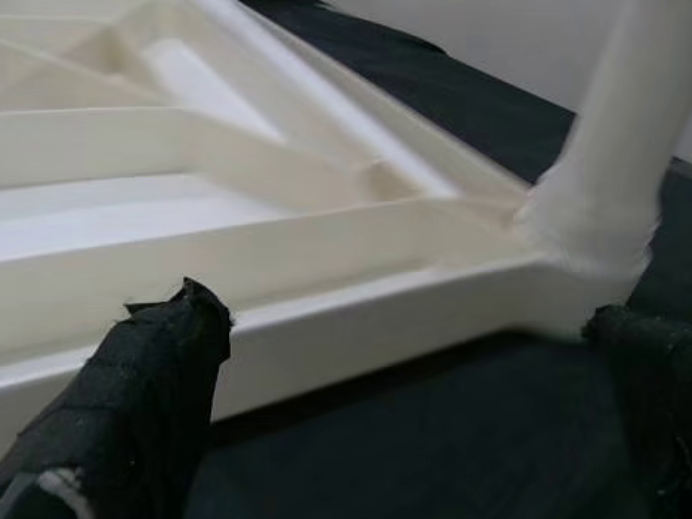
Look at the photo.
### Farther one, the spot at (627, 269) or the spot at (676, 425)?
the spot at (627, 269)

### Range to the spot at (368, 454) in cm?
20.6 centimeters

### which is deeper the spot at (212, 320) or the spot at (324, 221)
the spot at (324, 221)

